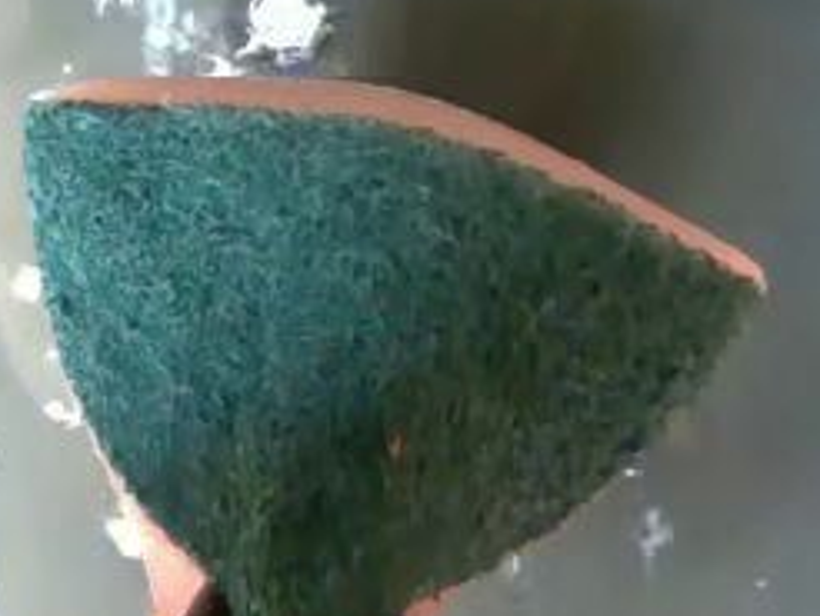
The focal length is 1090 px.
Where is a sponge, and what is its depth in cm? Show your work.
Pixel: (391, 321)
Edge pixels: (27, 168), (505, 552)
Size in the image = sqrt((505 - 27)^2 + (552 - 168)^2) = 613 px
Actual size: about 4.7 cm
Distance = focal length * actual size / size in the image = 1090 * 4.7 / 613 = 8.4 cm
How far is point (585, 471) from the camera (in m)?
0.081
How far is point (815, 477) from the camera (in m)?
0.167
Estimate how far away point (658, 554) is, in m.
0.177
